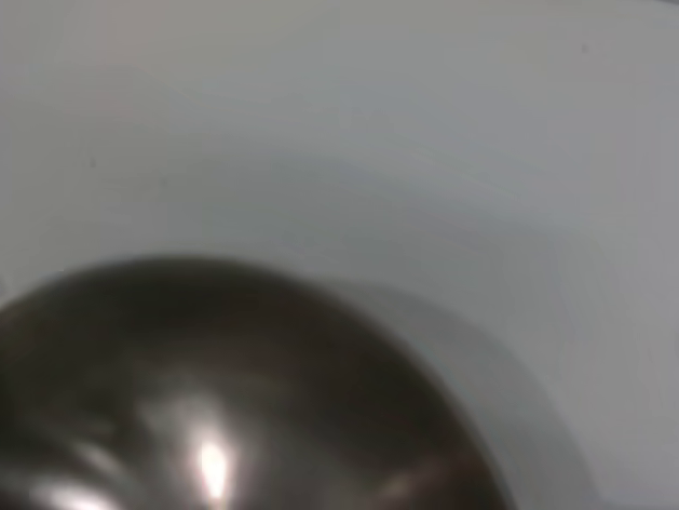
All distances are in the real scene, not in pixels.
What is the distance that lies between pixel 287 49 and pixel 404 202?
4.58 inches

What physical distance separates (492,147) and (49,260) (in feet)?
0.738

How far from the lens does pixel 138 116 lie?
0.361m

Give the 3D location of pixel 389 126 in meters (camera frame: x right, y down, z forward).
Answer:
(0.026, -0.066, 0.338)

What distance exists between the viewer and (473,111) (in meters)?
0.332

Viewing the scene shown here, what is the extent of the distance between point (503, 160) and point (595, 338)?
9.6 cm

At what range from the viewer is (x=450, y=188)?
1.053ft

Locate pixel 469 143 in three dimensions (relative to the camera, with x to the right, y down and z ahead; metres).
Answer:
(0.065, -0.056, 0.328)

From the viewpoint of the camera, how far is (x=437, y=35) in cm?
35.0

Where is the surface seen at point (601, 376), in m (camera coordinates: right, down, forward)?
(0.108, 0.050, 0.271)

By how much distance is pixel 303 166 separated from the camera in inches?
13.18

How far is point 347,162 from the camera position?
334 millimetres

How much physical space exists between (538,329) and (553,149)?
0.295 ft

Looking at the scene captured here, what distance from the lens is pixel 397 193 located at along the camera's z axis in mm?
324

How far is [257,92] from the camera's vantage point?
36.0cm

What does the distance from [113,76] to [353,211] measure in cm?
16.8

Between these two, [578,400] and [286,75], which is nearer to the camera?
[578,400]

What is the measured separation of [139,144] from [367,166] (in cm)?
12.2

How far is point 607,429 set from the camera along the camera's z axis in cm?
26.3
